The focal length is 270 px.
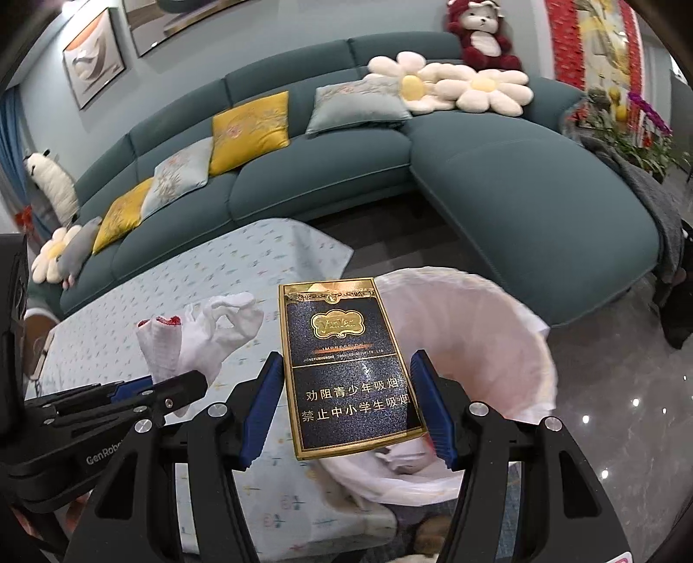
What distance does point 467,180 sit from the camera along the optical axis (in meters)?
0.579

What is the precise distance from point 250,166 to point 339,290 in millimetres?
1048

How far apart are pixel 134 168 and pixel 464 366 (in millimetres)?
1900

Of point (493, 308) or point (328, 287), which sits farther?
point (493, 308)

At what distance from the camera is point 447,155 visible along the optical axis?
2.231ft

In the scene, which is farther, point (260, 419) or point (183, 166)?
point (183, 166)

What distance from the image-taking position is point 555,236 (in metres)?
0.396

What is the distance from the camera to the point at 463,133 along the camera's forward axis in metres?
0.747

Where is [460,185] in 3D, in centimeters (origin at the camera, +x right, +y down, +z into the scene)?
(28.1, -26.7, 59.7)

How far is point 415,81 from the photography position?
1.044 metres

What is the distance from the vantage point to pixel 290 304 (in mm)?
134

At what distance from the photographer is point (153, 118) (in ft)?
3.364

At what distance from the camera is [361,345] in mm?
122

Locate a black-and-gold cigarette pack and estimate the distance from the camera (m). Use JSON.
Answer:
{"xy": [347, 368], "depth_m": 0.114}

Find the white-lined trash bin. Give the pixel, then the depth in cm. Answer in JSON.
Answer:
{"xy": [497, 347], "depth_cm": 29.3}

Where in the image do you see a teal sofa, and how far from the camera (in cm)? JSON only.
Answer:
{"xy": [519, 195], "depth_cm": 47.8}

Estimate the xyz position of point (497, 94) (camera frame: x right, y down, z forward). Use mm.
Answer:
(702, -929, 863)

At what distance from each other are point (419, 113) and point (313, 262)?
0.999 m

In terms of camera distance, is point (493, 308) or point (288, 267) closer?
point (493, 308)
